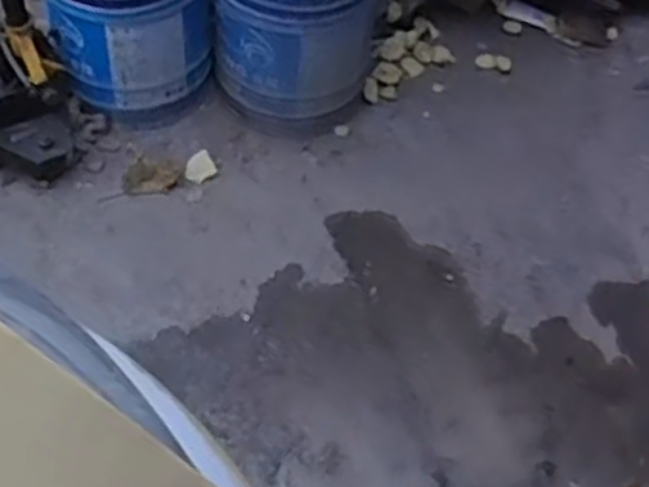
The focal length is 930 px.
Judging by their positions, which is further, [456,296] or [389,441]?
[456,296]

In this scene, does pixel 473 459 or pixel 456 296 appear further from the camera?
pixel 456 296

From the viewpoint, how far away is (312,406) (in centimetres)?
124.7

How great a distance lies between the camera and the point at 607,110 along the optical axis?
5.294ft

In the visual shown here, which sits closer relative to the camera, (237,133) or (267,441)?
(267,441)

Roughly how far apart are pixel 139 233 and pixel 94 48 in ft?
0.968

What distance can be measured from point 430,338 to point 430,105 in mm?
491

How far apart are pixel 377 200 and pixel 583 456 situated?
0.499m

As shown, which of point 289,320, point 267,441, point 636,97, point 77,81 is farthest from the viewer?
point 636,97

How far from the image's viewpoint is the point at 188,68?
58.63 inches

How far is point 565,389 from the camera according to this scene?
1.305m

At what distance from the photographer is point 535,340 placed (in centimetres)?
135.3

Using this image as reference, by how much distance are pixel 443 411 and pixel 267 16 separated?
628 mm

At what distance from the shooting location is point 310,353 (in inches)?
51.01

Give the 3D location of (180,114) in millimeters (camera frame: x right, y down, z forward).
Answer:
(-238, -214, 1533)

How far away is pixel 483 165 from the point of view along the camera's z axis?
5.002 ft

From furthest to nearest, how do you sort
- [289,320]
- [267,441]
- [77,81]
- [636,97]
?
1. [636,97]
2. [77,81]
3. [289,320]
4. [267,441]

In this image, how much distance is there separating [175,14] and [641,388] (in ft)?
2.919

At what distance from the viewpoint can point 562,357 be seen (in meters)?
1.346

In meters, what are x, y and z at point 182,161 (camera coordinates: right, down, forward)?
(-0.229, -0.131, 1.488)

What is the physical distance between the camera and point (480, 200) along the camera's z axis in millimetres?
1484

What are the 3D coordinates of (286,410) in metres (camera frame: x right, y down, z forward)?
(-0.051, 0.223, 1.240)

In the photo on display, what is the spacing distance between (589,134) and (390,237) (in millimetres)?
414
